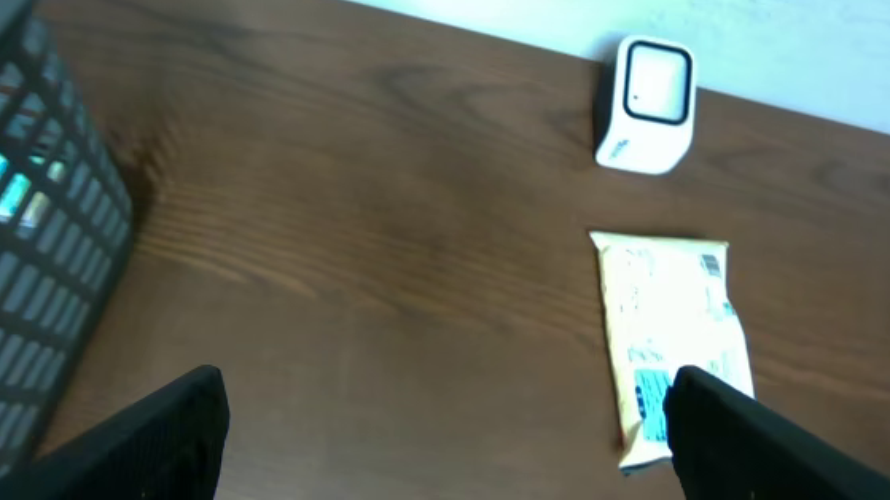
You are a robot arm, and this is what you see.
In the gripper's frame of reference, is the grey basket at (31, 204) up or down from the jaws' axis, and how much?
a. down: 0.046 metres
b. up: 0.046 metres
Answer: a
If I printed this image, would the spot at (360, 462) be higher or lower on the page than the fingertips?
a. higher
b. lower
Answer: b
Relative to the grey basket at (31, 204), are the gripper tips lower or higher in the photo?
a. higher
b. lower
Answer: b
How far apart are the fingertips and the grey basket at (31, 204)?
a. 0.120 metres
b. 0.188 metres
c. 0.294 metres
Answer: c
